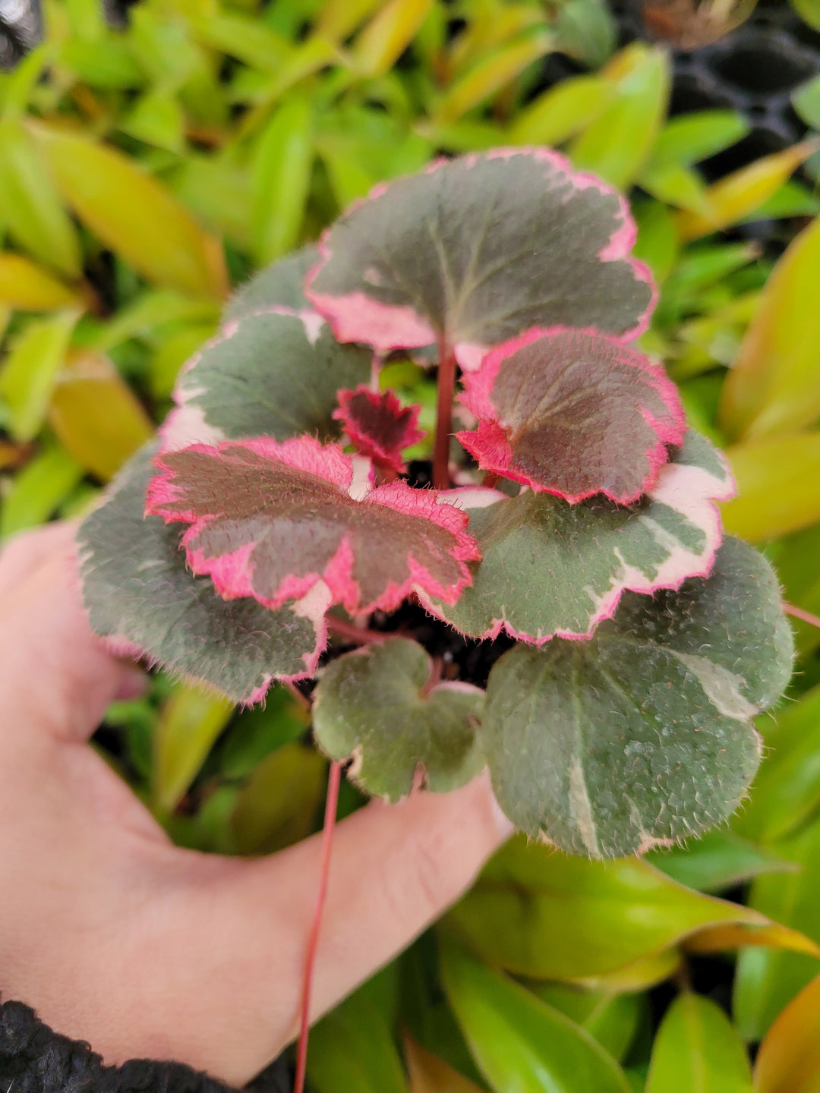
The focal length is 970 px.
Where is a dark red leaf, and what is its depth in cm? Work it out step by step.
Location: (572, 414)
Edges: (462, 395), (681, 436)
Span in the image = √((681 − 462)² + (436 − 395)²) = 223 px
Physical span ≈ 3.3 cm
Depth = focal length × physical span ÷ span in the image = 970 × 3.3 ÷ 223 = 14.4 cm
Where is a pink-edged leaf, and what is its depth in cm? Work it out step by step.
Location: (481, 257)
Edges: (310, 277), (632, 244)
Span in the image = √((632 − 310)² + (277 − 244)²) = 324 px
Physical span ≈ 5.7 cm
Depth = focal length × physical span ÷ span in the image = 970 × 5.7 ÷ 324 = 17.1 cm
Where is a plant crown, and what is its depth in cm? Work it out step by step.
Location: (479, 548)
Edges: (250, 285), (730, 810)
Span in the image = √((730 − 250)² + (810 − 285)²) = 711 px
Physical span ≈ 11.0 cm
Depth = focal length × physical span ÷ span in the image = 970 × 11.0 ÷ 711 = 15.0 cm
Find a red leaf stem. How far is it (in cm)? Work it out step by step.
Location: (444, 415)
Edges: (439, 489), (443, 338)
Span in the image = √((443 − 439)² + (489 − 338)²) = 151 px
Physical span ≈ 2.9 cm
Depth = focal length × physical span ÷ span in the image = 970 × 2.9 ÷ 151 = 18.6 cm
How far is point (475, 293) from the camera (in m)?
0.174
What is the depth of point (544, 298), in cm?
17.1
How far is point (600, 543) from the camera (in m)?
0.139
